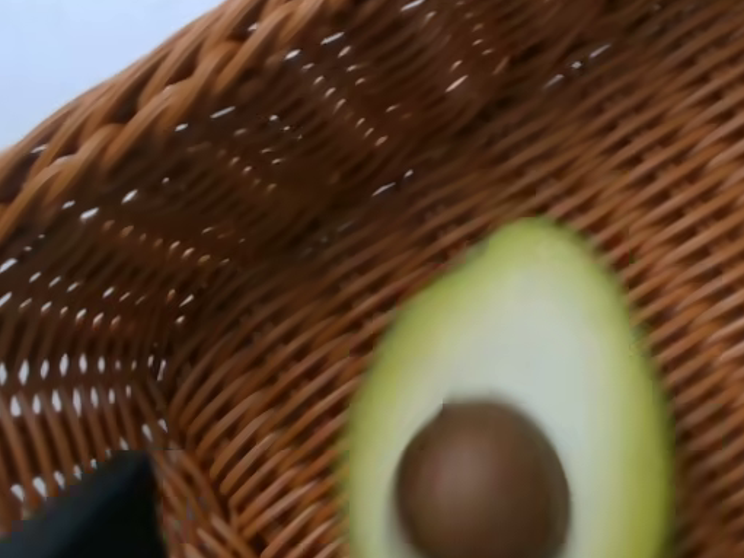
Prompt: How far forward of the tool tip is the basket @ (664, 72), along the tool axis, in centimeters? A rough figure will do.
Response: roughly 11 centimeters

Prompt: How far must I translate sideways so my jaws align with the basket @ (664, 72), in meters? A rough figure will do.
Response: 0.05 meters to the right

